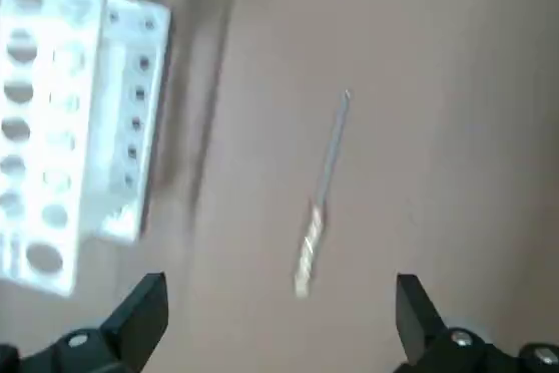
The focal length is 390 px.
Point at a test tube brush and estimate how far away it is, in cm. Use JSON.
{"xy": [322, 195], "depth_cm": 34.8}
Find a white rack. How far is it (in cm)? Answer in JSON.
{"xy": [64, 115], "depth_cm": 26.2}
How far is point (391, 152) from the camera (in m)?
0.335
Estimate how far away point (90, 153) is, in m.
0.279
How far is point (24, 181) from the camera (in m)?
0.271
